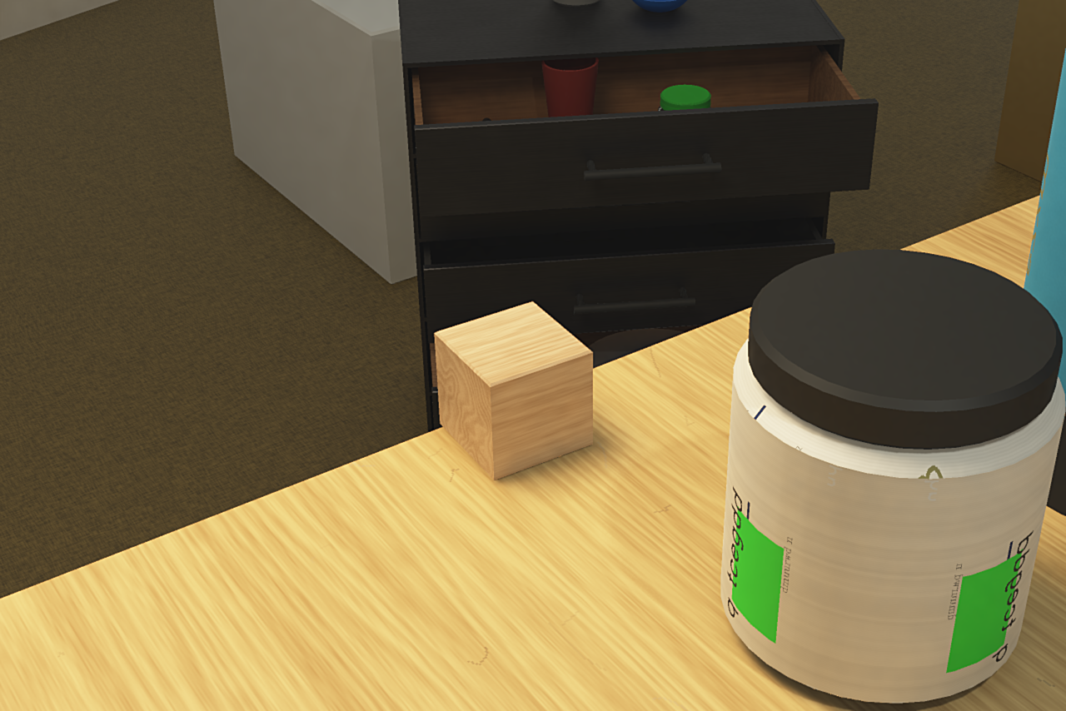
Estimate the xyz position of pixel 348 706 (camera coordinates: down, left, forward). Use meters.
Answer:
(0.101, 0.053, 0.436)

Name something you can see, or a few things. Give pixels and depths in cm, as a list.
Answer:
- cube [515,389]: 50.9 cm

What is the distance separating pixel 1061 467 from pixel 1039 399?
118 millimetres

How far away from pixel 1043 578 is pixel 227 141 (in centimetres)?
266.1

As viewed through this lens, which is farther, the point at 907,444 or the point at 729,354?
the point at 729,354

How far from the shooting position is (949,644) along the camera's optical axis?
16.36 inches

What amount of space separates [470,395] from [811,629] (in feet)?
0.503

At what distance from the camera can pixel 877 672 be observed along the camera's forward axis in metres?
0.419

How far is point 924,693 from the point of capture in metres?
0.424

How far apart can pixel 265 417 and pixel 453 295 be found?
1.505 feet

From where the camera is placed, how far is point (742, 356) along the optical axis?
42.9 cm

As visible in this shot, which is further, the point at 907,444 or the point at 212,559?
the point at 212,559

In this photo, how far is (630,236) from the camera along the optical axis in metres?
2.113

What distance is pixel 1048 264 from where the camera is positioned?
477mm

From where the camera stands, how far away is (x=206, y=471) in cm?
207.0

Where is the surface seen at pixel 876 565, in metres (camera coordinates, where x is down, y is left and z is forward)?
(0.055, -0.090, 0.400)

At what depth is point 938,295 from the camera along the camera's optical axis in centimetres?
42.0

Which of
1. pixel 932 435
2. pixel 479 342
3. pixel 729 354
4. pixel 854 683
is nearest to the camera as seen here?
pixel 932 435
